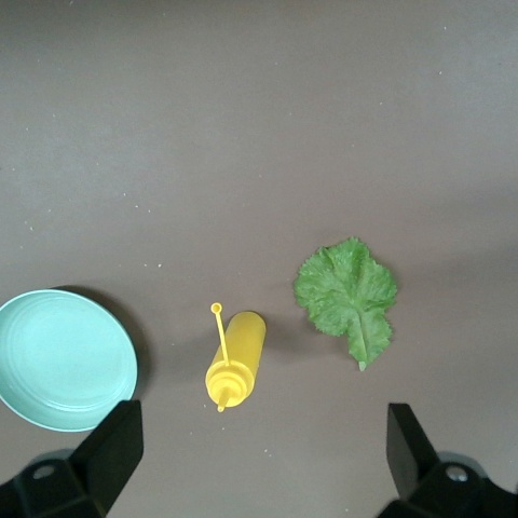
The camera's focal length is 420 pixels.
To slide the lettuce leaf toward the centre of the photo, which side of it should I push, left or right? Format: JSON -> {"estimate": "right"}
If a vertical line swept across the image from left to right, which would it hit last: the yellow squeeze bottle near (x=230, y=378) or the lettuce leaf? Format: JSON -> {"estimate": "the lettuce leaf"}
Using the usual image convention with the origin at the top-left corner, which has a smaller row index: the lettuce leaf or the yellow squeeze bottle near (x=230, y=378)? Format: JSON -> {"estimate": "the lettuce leaf"}
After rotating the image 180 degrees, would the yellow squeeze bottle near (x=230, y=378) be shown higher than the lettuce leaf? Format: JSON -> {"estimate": "yes"}
